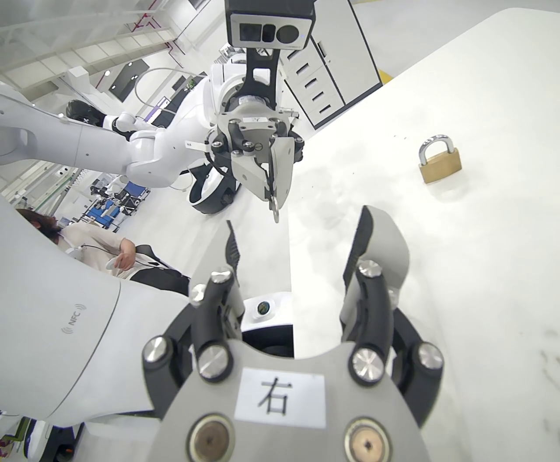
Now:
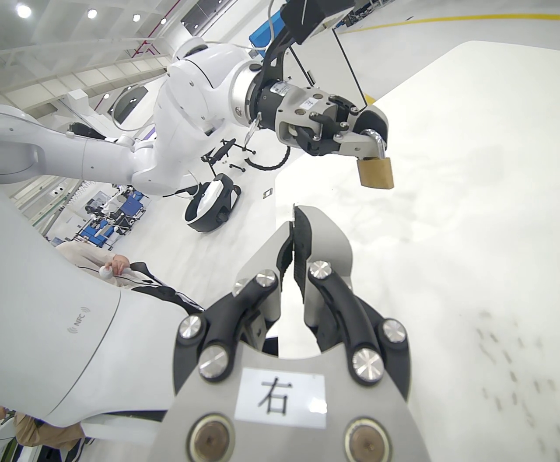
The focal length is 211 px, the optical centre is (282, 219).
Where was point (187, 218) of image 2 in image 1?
[191, 200]
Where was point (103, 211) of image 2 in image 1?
[107, 192]
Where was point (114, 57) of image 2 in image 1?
[114, 31]
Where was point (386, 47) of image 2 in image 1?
[403, 18]
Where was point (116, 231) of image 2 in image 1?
[122, 211]
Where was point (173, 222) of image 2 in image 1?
[177, 203]
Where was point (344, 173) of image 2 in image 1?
[365, 157]
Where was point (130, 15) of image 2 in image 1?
out of view
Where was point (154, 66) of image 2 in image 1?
[155, 40]
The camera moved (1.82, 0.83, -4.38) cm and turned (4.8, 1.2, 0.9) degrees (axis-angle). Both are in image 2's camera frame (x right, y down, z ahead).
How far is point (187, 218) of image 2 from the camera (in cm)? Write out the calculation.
Match in image 1: (191, 200)
Lens distortion: small
Corrected for the turn = (191, 200) rotated by (-4.8, -1.2, -0.9) degrees = (186, 219)
Parallax in x = 186 - 187 = -1 px, too small to triangulate
Depth ≈ 261.1 cm
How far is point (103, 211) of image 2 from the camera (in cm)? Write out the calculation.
Match in image 1: (107, 192)
Lens distortion: too large to triangulate
Depth ≈ 414.1 cm
